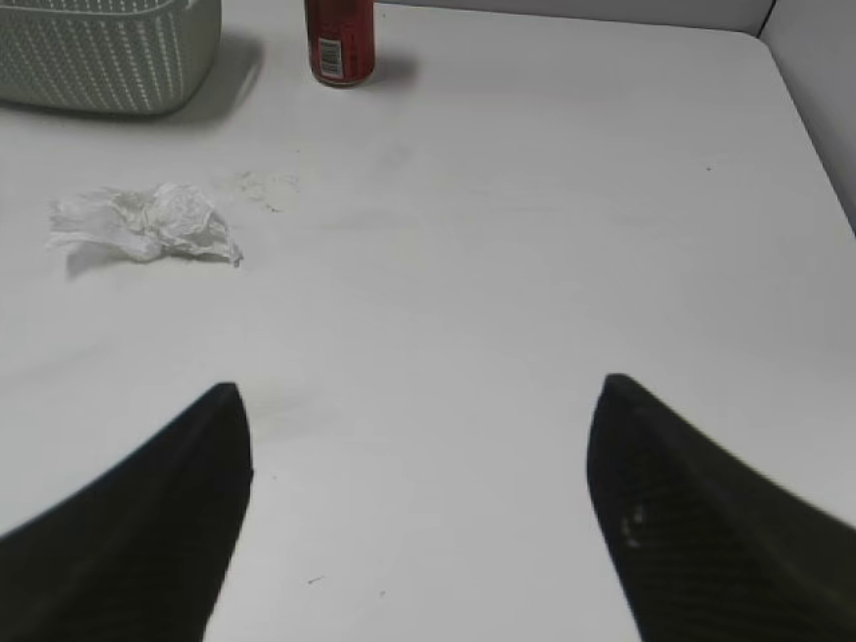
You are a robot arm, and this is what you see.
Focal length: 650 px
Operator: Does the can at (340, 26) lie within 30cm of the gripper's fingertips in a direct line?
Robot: no
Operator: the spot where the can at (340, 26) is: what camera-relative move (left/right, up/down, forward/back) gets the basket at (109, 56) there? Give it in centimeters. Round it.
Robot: right: 15cm; up: 4cm; forward: 5cm
